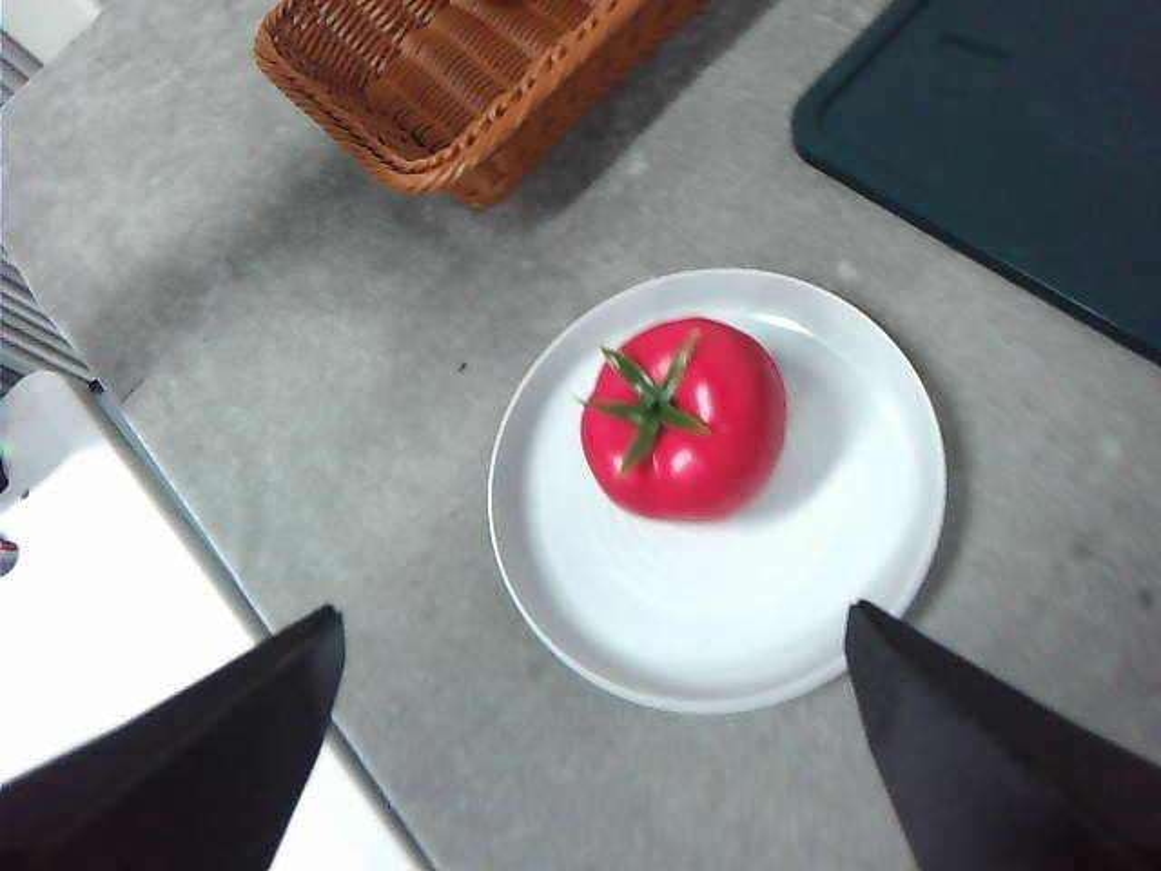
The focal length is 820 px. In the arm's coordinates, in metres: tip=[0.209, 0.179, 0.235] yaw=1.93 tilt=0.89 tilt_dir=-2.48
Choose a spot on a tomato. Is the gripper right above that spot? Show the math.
Tomato: pixel (684, 418)
Spot straight below the gripper: (785, 757)
Gap right in the picture: about -0.015 m
Gap up in the picture: about 0.106 m
Picture right, in the arm's axes = (cos(yaw), sin(yaw)) = (cos(1.93), sin(1.93)) = (-0.352, 0.936)
Picture up, in the arm's axes = (-sin(yaw), cos(yaw)) = (-0.936, -0.352)
Move = gap right * picture right + gap up * picture up = -0.015 * (-0.352, 0.936) + 0.106 * (-0.936, -0.352) = (-0.094, -0.051) m
Goal = tip + move = (0.209, 0.179) + (-0.094, -0.051) = (0.115, 0.128) m
Length of the move = sqrt((-0.094)^2 + (-0.051)^2) = 0.107 m
Lined up (within 0.02 m)? 0.107 >= 0.02, so no
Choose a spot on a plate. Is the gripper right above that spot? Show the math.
Plate: pixel (835, 581)
Spot straight below the gripper: (785, 757)
Gap right in the picture: about 0.025 m
Gap up in the picture: about 0.062 m
Picture right, in the arm's axes = (cos(yaw), sin(yaw)) = (cos(1.93), sin(1.93)) = (-0.352, 0.936)
Picture up, in the arm's axes = (-sin(yaw), cos(yaw)) = (-0.936, -0.352)
Move = gap right * picture right + gap up * picture up = 0.025 * (-0.352, 0.936) + 0.062 * (-0.936, -0.352) = (-0.067, 0.002) m
Goal = tip + move = (0.209, 0.179) + (-0.067, 0.002) = (0.142, 0.181) m
Length of the move = sqrt((-0.067)^2 + 0.002^2) = 0.067 m
Lined up (within 0.02 m)? 0.067 >= 0.02, so no
